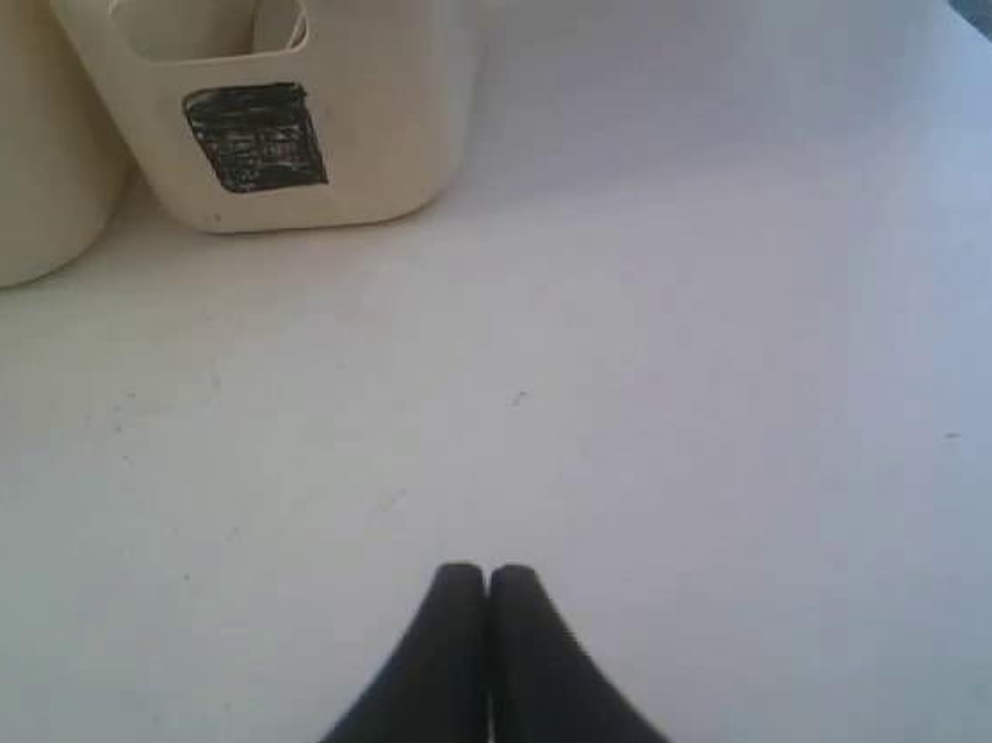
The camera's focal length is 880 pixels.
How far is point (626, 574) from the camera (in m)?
0.277
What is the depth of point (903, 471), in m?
0.287
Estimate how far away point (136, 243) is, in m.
0.455
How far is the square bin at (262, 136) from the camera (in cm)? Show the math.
True size ≈ 16.5 cm
Edge pixels: (113, 115), (467, 115)
Size in pixels = 467 − 113 = 354 px
Distance = focal length × true size / size in pixels = 880 × 16.5 / 354 = 41.0 cm
